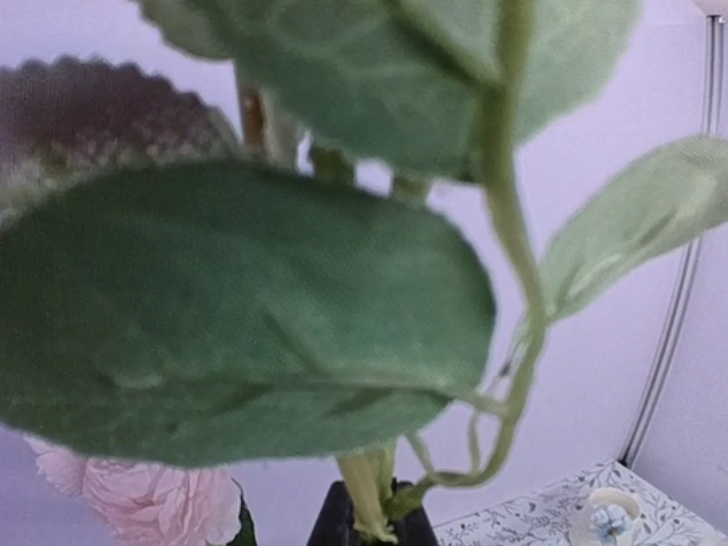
farther from camera (point x=366, y=261 vs point x=296, y=487) - point x=296, y=487
point x=549, y=414 depth - 66.7 centimeters
point x=339, y=265 distance from viewpoint - 6.4 centimeters
point x=154, y=419 camera depth - 6.2 centimeters
estimated depth of point x=473, y=515 - 65.6 centimeters
